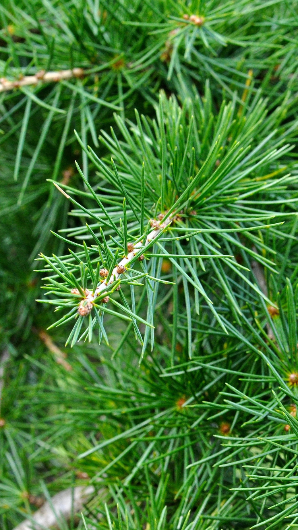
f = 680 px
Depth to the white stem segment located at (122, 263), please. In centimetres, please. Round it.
25
